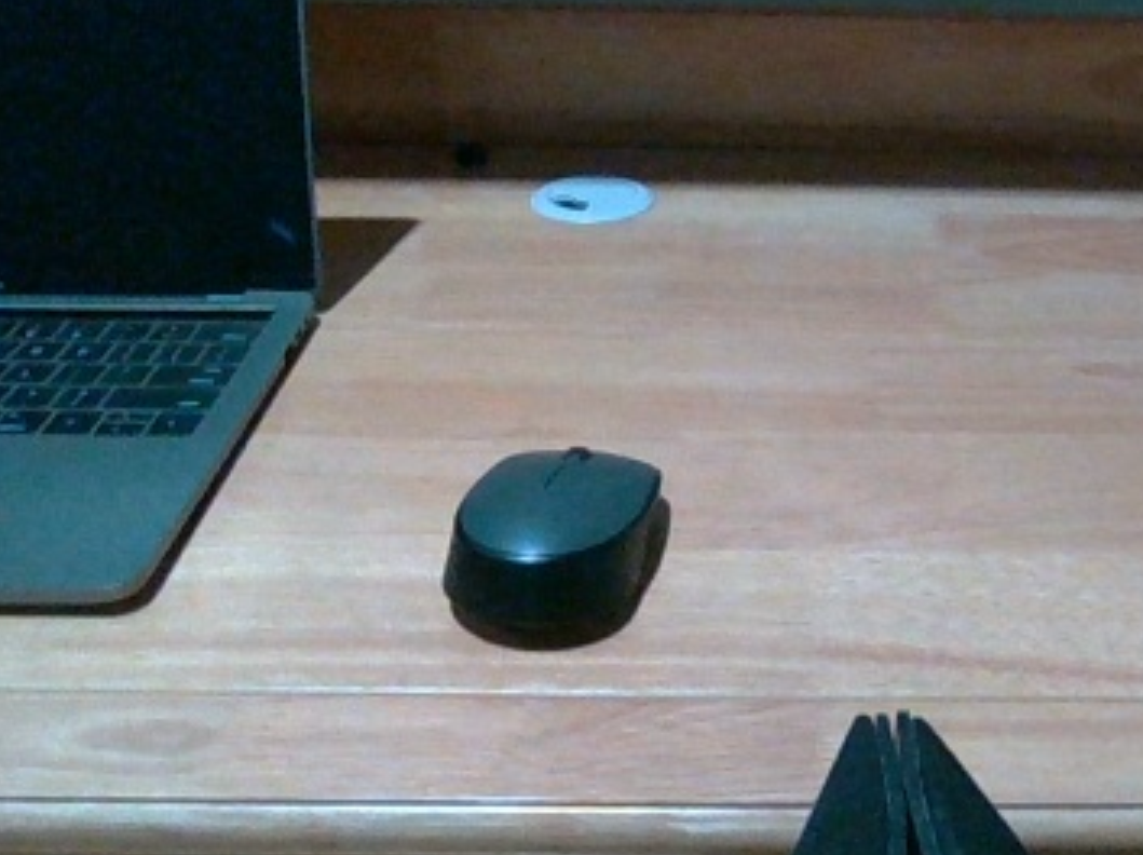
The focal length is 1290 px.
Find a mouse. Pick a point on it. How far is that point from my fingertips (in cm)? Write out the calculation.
Where the fingertips would meet: pixel (853, 755), depth ≈ 10.0 cm
Mouse: pixel (561, 529), depth ≈ 38.3 cm
Ahead = object depth − fingertip depth = 38.3 − 10.0 = 28.3 cm
Right of the fingertips ≈ -6.4 cm
Down from the fingertips ≈ -0.4 cm
Straight-line distance = √(ahead² + right² + down²) = √(28.3² + (-6.4)² + (-0.4)²) = 29.0 cm
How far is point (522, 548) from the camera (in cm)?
37.4
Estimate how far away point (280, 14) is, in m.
0.53
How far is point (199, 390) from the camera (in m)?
0.49
